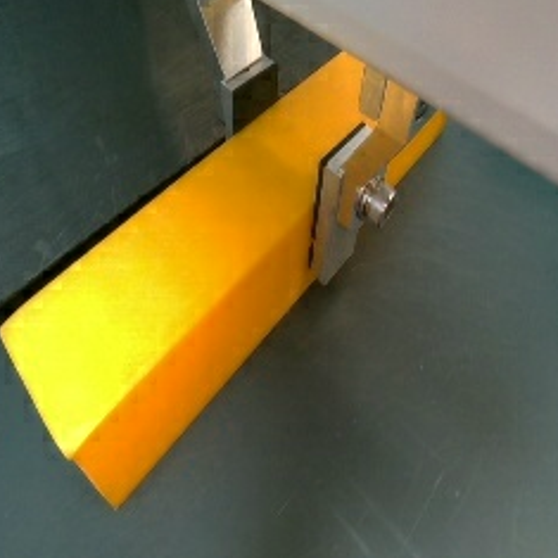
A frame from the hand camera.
The bar near (157, 326) is at a depth of 9.3 cm.
From where the picture was taken, point (55, 271) is about 15.0 cm away.
When point (518, 357) and point (447, 492) are compared by camera distance, the farther is point (518, 357).
The distance between the camera and point (74, 435) comes out to 7.9 cm.
The scene depth at point (67, 509) is 10.7 cm.
The range from the camera to point (122, 233) is 10.7 cm.
Going straight from point (67, 509) to the bar near (157, 326) covers 5.6 cm.
Along the camera's viewing axis, point (48, 217) is 14.4 cm out.
